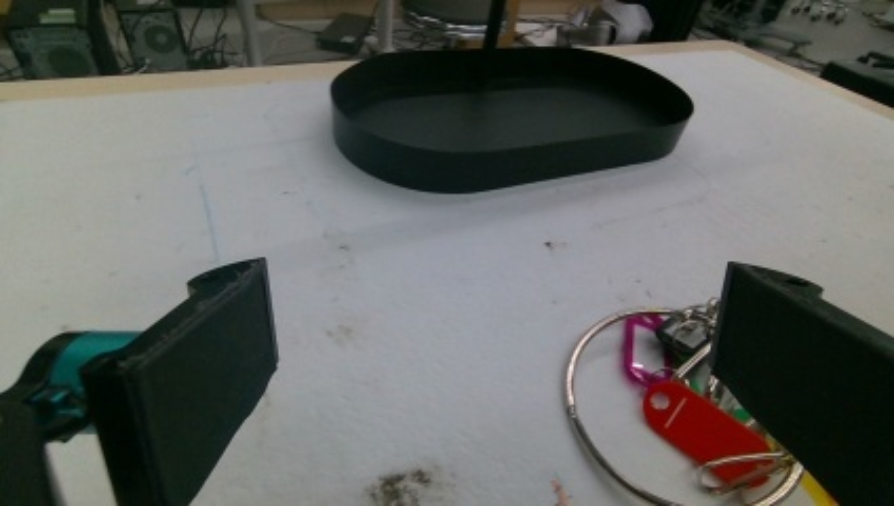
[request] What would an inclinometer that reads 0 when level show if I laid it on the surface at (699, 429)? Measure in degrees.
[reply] 41
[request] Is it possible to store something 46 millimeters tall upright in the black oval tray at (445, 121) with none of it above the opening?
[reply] No
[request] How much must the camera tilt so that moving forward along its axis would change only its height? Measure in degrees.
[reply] 47
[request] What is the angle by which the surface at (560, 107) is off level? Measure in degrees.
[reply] 1
